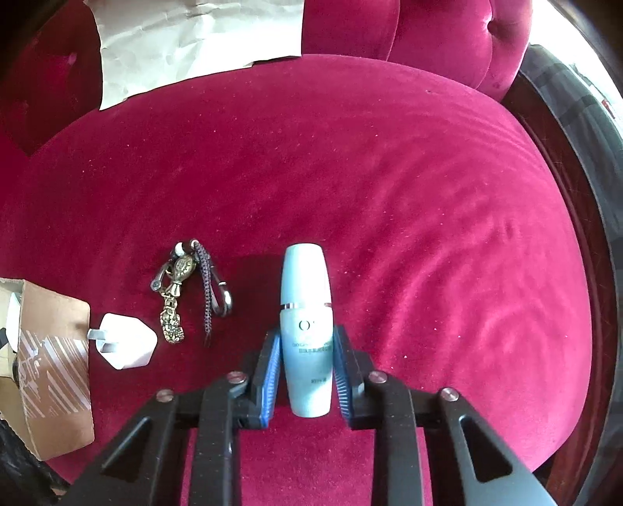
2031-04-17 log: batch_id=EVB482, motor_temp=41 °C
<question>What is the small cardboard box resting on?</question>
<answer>The seat of the chair</answer>
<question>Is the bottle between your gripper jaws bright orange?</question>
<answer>No, it's pale blue.</answer>
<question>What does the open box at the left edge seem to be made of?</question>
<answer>Brown cardboard</answer>
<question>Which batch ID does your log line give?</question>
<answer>EVB482</answer>
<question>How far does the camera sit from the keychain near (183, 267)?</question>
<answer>0.127 metres</answer>
